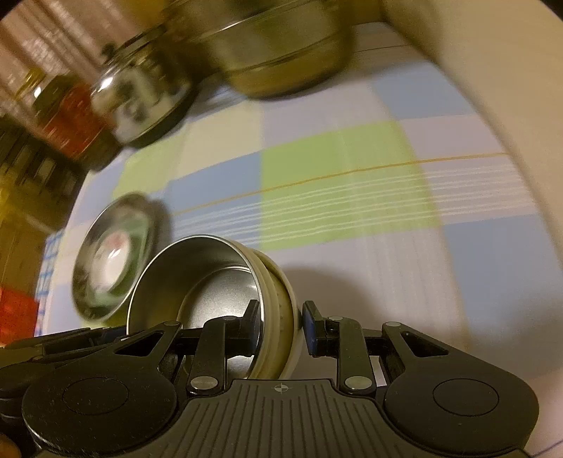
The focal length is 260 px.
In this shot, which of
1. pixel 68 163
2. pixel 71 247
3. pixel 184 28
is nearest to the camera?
pixel 184 28

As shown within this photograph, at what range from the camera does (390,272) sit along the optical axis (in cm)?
20.9

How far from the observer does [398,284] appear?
0.20 m

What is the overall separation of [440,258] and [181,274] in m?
0.21

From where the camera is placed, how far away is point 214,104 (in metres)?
0.46

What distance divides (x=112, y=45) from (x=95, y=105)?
0.448 ft

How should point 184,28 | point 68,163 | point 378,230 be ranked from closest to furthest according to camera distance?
1. point 378,230
2. point 184,28
3. point 68,163

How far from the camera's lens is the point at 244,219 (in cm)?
29.5

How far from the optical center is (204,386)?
55mm

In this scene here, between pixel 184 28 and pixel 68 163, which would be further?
pixel 68 163

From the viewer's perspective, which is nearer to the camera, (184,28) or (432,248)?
(432,248)

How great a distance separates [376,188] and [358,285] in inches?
3.97

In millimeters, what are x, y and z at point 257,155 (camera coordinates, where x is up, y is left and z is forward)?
(115, 27, 337)

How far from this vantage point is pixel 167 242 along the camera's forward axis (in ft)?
1.09

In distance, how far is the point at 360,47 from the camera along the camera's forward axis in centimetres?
37.9

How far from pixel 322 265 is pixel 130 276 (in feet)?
0.88

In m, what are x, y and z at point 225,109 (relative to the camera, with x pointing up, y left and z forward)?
(0.244, 0.096, 0.433)

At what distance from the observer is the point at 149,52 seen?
14.83 inches

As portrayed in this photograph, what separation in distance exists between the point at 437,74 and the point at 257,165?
1.026 feet

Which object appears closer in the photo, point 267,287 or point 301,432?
point 301,432

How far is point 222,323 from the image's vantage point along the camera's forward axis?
0.307 feet

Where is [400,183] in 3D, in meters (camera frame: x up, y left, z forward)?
(0.059, -0.123, 0.240)

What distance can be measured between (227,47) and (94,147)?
44.2 centimetres
